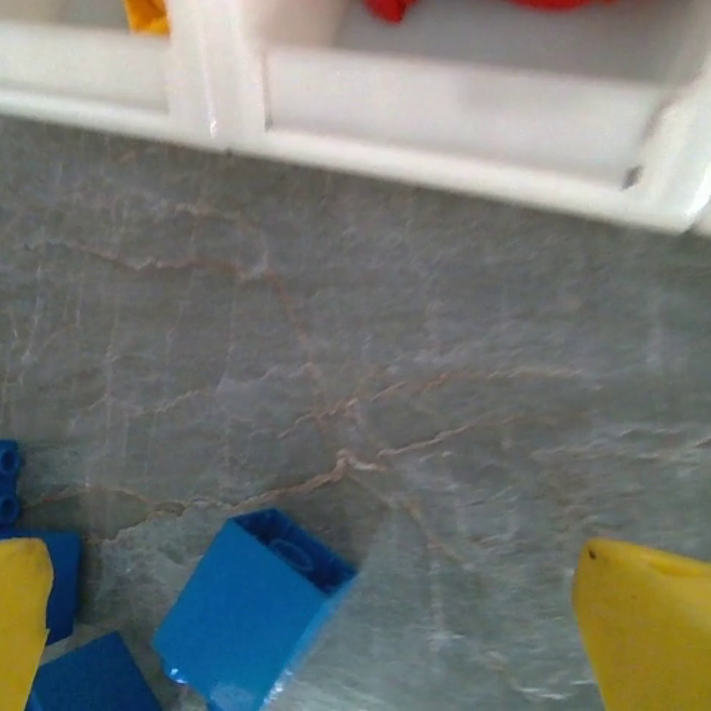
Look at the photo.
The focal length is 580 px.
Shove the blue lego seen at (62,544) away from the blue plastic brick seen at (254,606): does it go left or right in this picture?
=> left
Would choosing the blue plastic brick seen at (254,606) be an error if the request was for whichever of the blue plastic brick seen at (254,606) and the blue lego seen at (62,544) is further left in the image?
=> yes
